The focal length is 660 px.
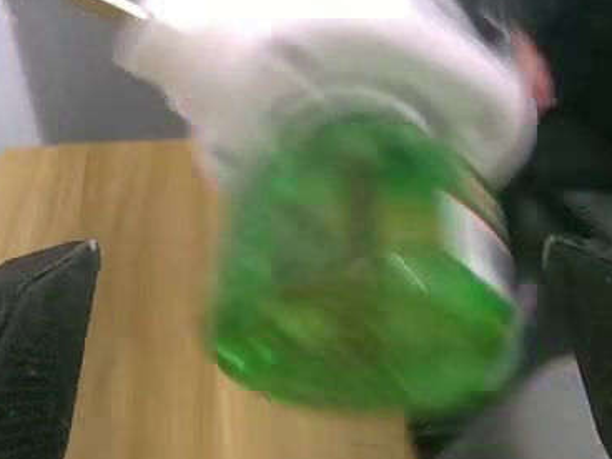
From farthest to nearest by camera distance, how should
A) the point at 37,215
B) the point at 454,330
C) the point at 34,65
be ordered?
the point at 34,65 → the point at 37,215 → the point at 454,330

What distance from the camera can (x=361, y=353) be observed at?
0.09m

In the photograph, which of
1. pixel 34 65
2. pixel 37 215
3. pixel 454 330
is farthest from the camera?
pixel 34 65

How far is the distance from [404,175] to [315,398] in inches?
1.30

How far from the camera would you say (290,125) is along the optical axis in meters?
0.09

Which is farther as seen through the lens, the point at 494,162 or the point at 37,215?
the point at 37,215

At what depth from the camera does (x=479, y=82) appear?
0.316 feet

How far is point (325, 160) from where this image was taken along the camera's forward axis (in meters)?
0.09

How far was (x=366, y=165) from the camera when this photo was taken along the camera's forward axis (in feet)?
0.29

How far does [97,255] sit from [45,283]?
2.3 centimetres

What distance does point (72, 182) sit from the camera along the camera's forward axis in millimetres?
531

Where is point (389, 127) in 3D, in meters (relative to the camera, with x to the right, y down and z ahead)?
(0.012, -0.014, 0.092)

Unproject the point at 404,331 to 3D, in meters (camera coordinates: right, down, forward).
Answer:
(0.012, 0.013, 0.083)

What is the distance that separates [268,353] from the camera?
88 mm

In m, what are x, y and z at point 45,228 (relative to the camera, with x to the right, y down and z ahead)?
(-0.198, -0.001, 0.486)

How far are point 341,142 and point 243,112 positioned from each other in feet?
0.05

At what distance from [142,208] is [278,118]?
438 mm

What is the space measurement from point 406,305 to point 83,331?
47 mm

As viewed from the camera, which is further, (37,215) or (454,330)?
(37,215)

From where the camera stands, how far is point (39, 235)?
478mm

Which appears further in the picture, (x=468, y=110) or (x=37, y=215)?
(x=37, y=215)

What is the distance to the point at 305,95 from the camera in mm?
91
